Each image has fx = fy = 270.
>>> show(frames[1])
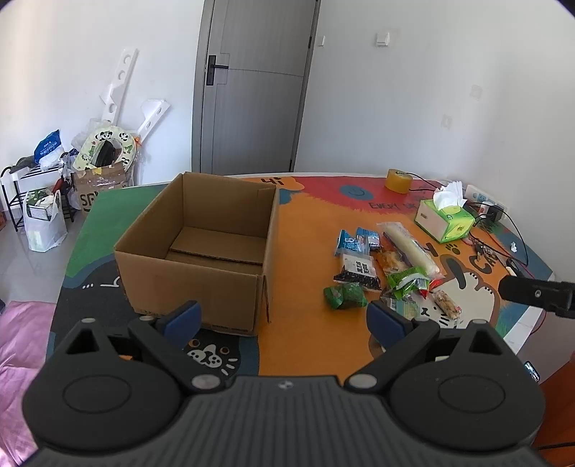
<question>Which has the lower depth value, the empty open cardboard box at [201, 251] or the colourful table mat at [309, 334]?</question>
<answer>colourful table mat</answer>
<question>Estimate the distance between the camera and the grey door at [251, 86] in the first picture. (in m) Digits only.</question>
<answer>1.737</answer>
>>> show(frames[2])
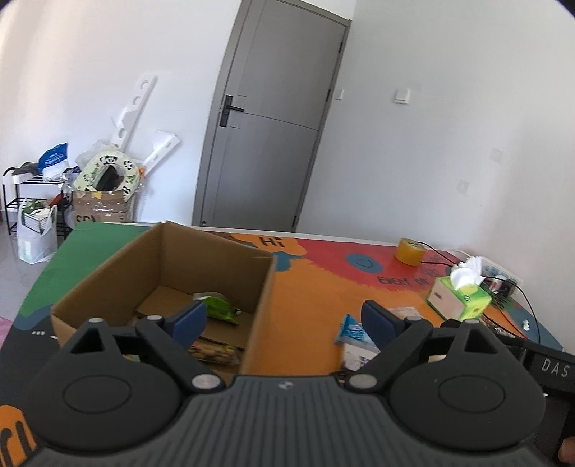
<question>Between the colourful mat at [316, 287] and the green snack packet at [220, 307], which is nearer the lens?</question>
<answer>green snack packet</answer>
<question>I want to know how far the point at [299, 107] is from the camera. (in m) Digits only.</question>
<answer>1.826</answer>
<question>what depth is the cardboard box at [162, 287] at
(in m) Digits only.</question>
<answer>0.336</answer>
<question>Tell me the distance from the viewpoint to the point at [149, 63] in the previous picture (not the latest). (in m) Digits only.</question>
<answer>1.336</answer>
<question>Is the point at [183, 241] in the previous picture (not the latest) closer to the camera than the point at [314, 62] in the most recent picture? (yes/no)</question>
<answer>yes</answer>
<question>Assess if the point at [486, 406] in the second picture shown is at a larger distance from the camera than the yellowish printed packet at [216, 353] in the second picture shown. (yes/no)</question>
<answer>no</answer>
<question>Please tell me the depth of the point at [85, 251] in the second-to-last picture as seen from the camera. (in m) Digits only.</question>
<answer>0.348</answer>
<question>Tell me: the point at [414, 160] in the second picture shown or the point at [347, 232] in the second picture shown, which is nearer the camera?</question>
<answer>point at [414, 160] in the second picture shown</answer>
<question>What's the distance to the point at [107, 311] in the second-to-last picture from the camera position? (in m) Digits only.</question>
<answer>0.272</answer>
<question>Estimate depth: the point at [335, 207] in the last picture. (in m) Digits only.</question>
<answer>1.750</answer>
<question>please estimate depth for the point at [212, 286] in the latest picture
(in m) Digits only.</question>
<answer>0.334</answer>
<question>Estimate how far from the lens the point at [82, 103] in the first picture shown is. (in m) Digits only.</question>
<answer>1.256</answer>
